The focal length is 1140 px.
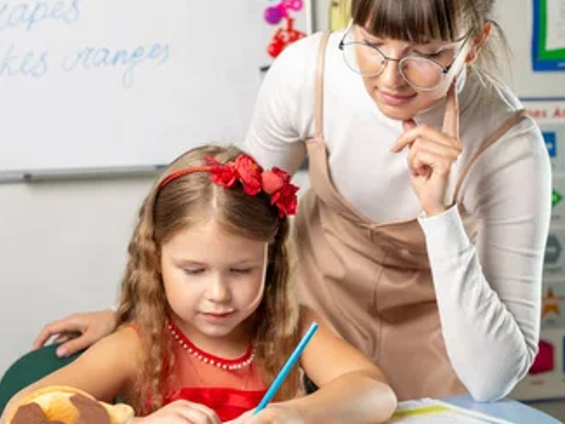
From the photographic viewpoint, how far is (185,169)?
1.55m

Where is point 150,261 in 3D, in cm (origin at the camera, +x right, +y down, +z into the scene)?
(-18, 7, 155)

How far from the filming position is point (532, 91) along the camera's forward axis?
2.56 metres

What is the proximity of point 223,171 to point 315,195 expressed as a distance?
0.42 m

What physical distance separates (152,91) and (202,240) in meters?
0.88

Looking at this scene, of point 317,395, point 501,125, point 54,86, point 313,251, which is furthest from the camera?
point 54,86

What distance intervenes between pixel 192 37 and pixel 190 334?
90cm

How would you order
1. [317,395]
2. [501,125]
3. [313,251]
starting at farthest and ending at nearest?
[313,251] > [501,125] > [317,395]

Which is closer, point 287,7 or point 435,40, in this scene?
point 435,40

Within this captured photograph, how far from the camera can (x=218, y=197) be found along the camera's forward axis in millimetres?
1471

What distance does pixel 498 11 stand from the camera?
8.21 feet

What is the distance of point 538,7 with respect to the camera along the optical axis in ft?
8.31

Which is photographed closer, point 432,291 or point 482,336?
point 482,336

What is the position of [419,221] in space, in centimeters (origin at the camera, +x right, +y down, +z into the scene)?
(18, 1, 149)

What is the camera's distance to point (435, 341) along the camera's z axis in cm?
175

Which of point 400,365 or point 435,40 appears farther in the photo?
point 400,365

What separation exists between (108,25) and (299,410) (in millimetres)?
1216

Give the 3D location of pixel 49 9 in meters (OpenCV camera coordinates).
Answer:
(-0.46, -0.40, 2.21)

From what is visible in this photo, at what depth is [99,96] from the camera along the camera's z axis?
88.7 inches

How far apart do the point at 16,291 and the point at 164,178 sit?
0.82 m

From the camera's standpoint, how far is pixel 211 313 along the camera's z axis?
146 cm

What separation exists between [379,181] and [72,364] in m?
0.51

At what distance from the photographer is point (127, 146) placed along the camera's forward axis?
89.6 inches
